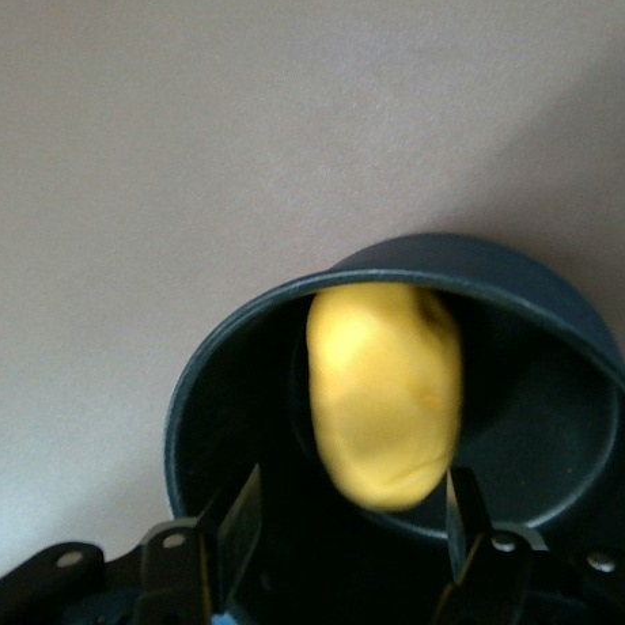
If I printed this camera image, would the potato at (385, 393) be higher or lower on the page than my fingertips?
higher
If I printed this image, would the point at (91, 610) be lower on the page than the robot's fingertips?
yes
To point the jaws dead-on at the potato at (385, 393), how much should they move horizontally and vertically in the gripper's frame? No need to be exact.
right by 0.01 m, up by 0.03 m
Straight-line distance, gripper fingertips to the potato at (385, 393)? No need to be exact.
0.03 m
